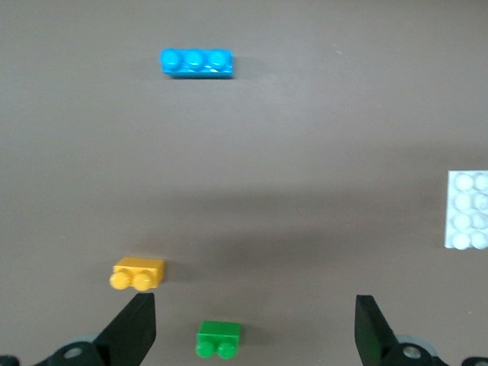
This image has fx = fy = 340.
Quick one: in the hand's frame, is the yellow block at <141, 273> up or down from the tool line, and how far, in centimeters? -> Go 11.4cm down.
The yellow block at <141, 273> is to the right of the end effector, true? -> No
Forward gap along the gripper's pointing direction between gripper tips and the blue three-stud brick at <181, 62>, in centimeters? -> The blue three-stud brick at <181, 62> is 31.5cm ahead.
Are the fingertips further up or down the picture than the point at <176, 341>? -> In the picture, the fingertips appear further up.
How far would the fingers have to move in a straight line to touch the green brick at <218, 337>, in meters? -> 0.410m.
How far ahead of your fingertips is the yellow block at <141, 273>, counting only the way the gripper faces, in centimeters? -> About 32.7cm.
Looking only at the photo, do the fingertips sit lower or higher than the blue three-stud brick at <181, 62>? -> The fingertips are lower in the photo.
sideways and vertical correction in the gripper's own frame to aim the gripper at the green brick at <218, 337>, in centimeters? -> Move 8.3cm left and 21.9cm down.
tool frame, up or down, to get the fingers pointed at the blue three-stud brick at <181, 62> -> The gripper should go up.
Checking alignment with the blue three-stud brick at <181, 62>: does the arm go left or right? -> left
